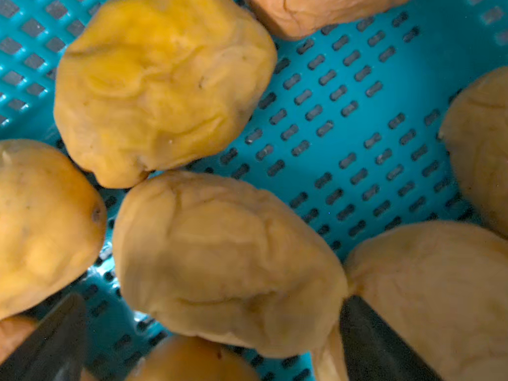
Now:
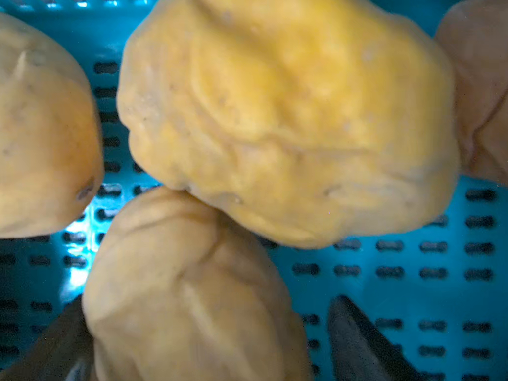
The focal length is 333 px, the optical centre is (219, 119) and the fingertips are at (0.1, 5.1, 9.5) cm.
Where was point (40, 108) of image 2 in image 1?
[33, 170]
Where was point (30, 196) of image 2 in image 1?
[59, 232]
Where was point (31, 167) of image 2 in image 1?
[49, 209]
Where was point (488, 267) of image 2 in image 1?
[377, 80]
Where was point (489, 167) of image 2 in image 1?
[306, 17]
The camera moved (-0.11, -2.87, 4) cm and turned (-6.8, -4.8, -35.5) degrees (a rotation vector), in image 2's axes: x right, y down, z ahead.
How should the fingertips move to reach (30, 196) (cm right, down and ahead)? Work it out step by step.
Match in image 1: (59, 232)
Lens distortion: small
With the camera's turn undone = (59, 232) rotated by (6.8, 4.8, 35.5) degrees = (71, 90)
Parallax in y = 90 - 196 = -106 px
Pixels from centre = 90 - 119 = -29 px
Depth = (focal length · move down - pixels from centre · move ahead) / parallax = (333 · (-2.87) - (-29) · 4) / (-106) = (-955.71 - (-116)) / (-106) = -839.71 / (-106) = 7.9 cm
Right of the camera = (x - centre x) · depth / focal length = (30 - 219) · 7.9 / 333 = -4.5 cm
Down from the camera = (y - centre y) · depth / focal length = (196 - 119) · 7.9 / 333 = 1.8 cm
Offset = (right, down, depth) - fingertips = (-4.5, 1.8, 7.9) - (0.1, 5.1, 9.5) = (-4.6, -3.3, -1.6) cm
Between the fingers? no
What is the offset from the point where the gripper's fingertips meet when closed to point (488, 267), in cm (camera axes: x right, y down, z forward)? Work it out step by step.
Match in image 1: (377, 80)
Lens distortion: small, but non-square pixels can throw off triangulation
Estimated depth ≈ 11.3 cm
Right of the camera ≈ 9.2 cm
Down from the camera ≈ 4.7 cm
Offset = (right, down, depth) - fingertips = (9.2, 4.7, 11.3) - (0.1, 5.1, 9.5) = (9.1, -0.4, 1.8) cm
Between the fingers? no
